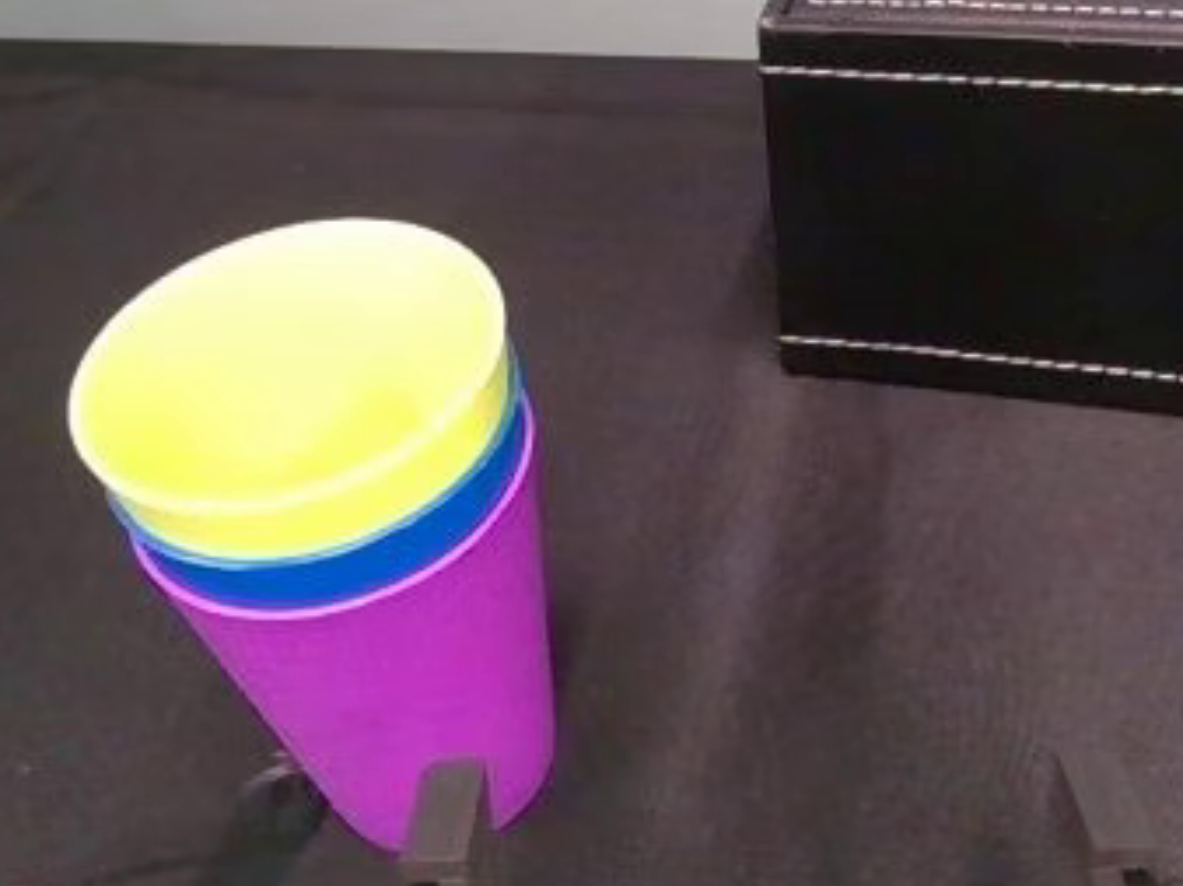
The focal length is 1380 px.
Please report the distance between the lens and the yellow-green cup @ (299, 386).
23.2 cm

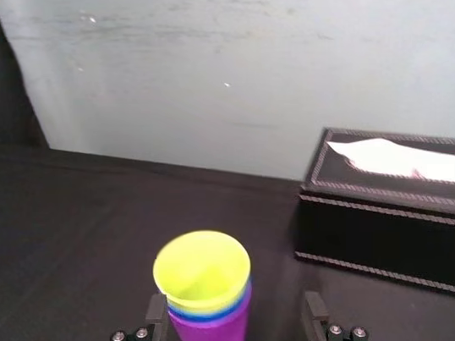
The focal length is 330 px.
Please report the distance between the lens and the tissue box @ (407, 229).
27.5 cm

